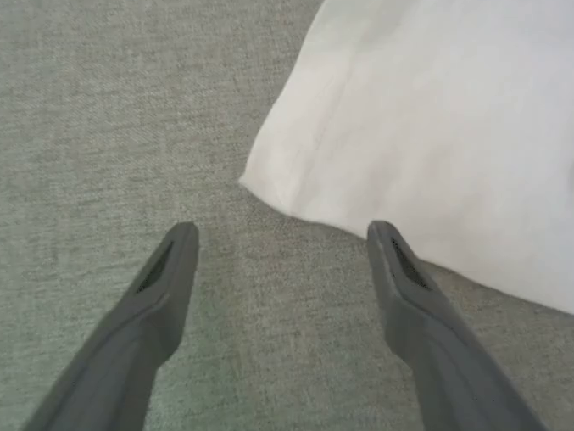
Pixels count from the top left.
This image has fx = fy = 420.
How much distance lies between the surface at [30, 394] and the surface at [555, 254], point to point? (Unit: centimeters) 15
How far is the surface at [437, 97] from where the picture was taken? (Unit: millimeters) 122
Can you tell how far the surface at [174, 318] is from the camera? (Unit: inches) 3
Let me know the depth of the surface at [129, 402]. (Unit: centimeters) 7
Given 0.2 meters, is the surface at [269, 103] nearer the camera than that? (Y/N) Y
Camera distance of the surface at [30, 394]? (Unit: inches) 4
